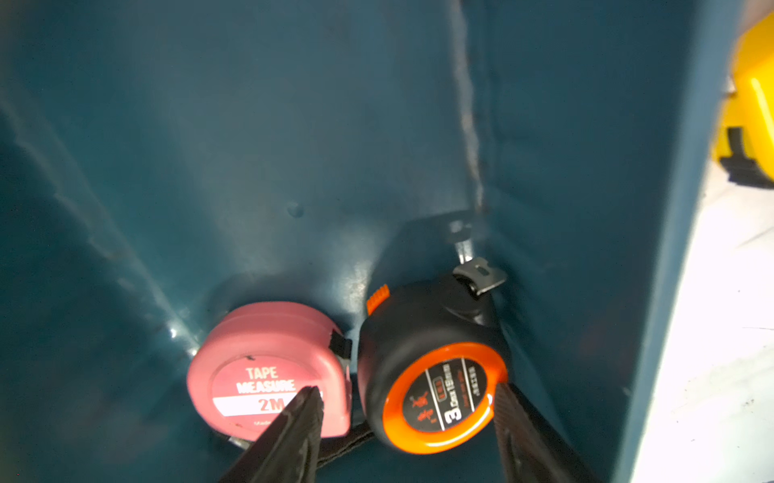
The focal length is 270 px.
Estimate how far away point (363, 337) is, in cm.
10.2
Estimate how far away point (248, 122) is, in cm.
8.5
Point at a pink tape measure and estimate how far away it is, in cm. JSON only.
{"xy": [267, 353], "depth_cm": 9.7}
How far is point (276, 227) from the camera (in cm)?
9.9
